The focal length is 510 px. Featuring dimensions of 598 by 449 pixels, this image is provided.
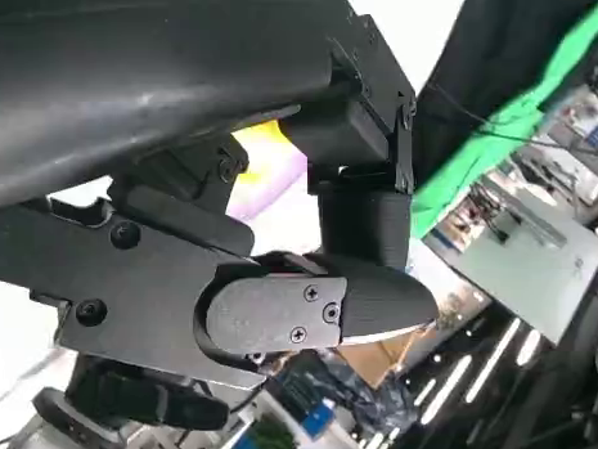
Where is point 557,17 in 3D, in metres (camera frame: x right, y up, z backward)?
(0.376, 0.303, -0.706)

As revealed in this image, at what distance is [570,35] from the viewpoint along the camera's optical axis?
27.90 inches

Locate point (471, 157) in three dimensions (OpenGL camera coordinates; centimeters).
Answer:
(32.1, 12.5, -92.3)

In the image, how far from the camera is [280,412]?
5.27 m

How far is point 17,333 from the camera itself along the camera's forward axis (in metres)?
0.34

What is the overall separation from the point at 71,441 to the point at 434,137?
78.0 cm

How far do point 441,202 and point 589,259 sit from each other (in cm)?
74.4

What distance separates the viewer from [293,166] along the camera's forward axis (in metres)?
0.44

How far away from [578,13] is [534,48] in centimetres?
7.8

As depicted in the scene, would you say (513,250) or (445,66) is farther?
(513,250)

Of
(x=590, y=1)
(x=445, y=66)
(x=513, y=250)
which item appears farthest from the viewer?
(x=513, y=250)

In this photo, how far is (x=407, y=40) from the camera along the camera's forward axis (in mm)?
496

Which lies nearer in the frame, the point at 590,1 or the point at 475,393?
the point at 590,1

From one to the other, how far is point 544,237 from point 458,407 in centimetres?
372.3

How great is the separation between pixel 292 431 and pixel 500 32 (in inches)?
201.71

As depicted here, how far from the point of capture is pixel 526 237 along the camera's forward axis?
149.6 centimetres

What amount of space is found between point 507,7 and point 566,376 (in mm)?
3883

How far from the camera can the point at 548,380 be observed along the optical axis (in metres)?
3.80

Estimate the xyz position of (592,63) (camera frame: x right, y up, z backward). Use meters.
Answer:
(0.642, 0.354, -1.057)

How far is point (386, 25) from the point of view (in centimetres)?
43.1

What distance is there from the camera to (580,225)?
4.966 feet

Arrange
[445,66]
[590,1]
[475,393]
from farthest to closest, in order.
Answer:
1. [475,393]
2. [445,66]
3. [590,1]

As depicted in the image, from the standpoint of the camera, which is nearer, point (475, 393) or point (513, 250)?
point (513, 250)
